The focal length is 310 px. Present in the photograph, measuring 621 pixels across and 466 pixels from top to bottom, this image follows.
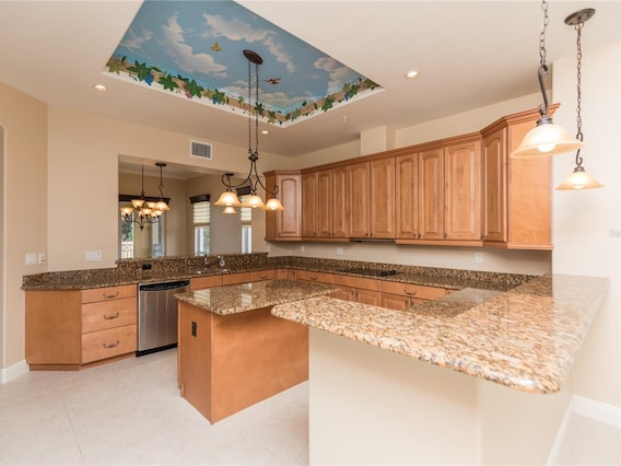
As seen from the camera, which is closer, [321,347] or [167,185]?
[321,347]

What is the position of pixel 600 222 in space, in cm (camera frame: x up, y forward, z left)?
(8, 235, -214)

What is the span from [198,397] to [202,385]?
0.46 feet

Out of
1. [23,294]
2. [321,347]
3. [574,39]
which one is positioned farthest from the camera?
[23,294]

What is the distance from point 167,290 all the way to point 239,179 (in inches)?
114

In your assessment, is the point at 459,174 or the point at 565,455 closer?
the point at 565,455

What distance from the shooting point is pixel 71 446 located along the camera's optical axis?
1.92 metres

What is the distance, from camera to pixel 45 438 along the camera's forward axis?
199 cm

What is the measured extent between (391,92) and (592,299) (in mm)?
2337

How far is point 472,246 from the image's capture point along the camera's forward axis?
3420 mm

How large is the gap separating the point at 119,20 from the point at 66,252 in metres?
2.59

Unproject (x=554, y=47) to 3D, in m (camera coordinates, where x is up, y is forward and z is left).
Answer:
(1.39, 2.37, -1.83)

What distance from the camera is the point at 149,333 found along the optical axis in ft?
11.2

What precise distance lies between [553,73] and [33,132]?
16.0 ft

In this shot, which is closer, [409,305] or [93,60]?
[93,60]

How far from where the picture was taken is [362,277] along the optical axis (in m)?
3.83

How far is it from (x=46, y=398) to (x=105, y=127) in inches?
114

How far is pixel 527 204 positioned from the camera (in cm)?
265

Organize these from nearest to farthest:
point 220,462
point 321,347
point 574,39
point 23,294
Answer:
point 321,347, point 220,462, point 574,39, point 23,294

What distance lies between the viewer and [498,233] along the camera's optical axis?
2.87m

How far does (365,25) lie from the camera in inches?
81.6

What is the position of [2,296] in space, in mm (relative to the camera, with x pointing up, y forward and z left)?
(-596, 2726, 2868)

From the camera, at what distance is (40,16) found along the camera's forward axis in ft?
6.26
